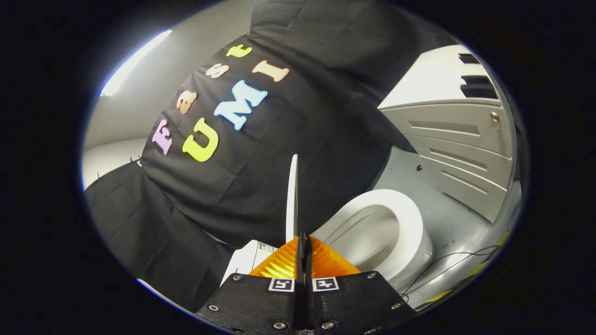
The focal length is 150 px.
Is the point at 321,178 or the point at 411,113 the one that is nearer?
the point at 411,113

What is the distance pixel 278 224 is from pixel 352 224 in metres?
0.771

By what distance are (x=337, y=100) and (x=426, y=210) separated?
1.025m

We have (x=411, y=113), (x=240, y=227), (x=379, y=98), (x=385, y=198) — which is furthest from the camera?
(x=240, y=227)

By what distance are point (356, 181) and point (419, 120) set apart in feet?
2.996

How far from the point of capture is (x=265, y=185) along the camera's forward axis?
40.42 inches

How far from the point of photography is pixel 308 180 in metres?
1.064

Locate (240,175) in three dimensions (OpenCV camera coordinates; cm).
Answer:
(-43.7, 1.6, 98.9)

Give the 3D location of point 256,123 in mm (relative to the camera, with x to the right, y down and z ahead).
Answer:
(-324, -398, 962)

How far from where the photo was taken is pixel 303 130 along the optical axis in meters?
1.011

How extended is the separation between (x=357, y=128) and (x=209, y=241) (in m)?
1.527

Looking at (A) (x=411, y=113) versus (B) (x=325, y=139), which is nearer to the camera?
(A) (x=411, y=113)

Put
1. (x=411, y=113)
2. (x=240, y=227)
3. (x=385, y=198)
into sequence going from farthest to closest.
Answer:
(x=240, y=227), (x=385, y=198), (x=411, y=113)

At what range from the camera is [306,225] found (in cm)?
112.0

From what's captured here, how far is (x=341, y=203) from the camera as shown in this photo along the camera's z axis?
3.754 ft

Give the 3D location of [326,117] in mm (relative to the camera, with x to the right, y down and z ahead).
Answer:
(162, -456, 1017)

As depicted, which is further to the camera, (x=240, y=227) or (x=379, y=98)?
(x=240, y=227)

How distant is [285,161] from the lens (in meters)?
1.025

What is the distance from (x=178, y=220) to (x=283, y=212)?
87.5cm

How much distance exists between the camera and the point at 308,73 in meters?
0.916

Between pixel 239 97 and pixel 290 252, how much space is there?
1.166 m

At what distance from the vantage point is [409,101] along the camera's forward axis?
238 mm

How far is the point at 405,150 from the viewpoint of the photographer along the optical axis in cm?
98.9
